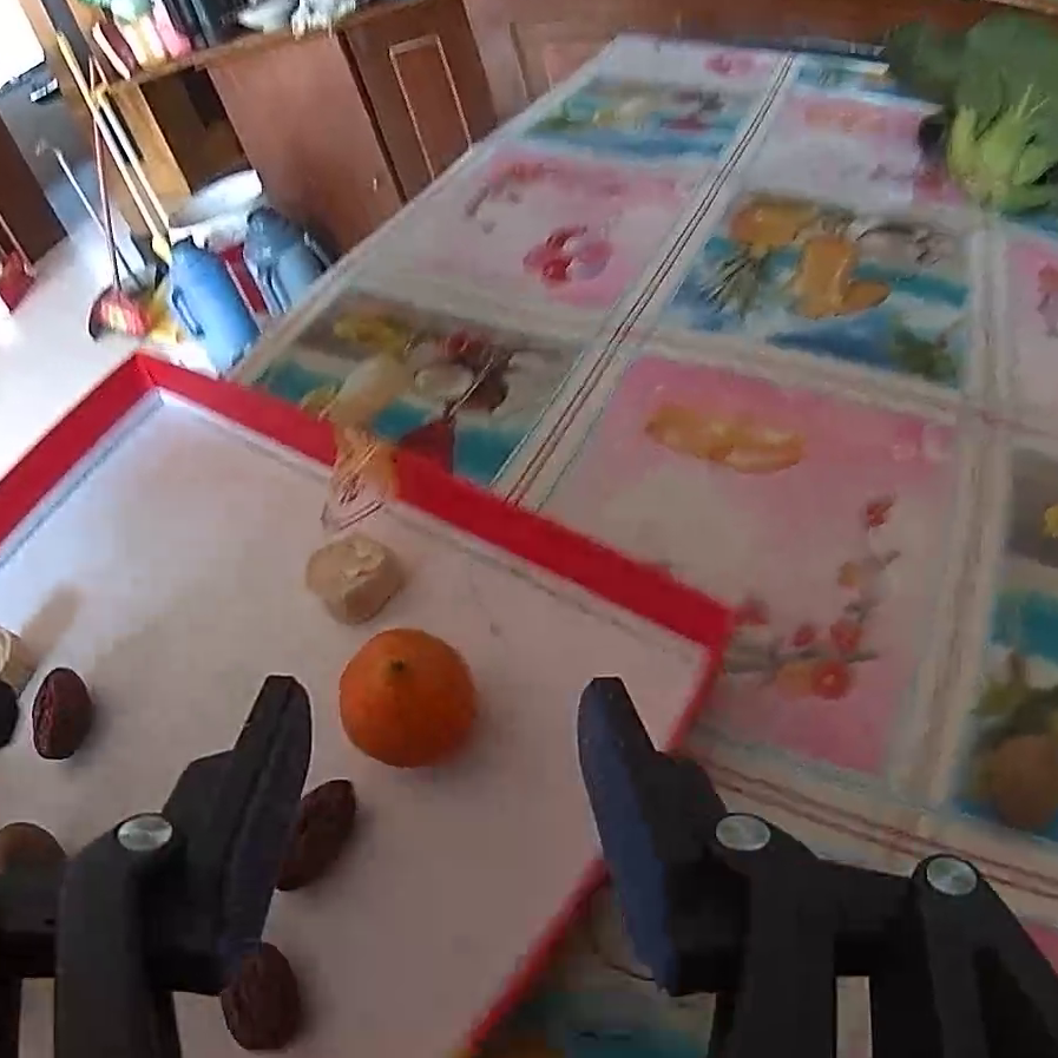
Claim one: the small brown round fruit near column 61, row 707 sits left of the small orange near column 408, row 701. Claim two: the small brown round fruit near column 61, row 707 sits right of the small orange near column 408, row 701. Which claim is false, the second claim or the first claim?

the second claim

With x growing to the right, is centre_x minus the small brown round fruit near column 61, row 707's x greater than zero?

yes

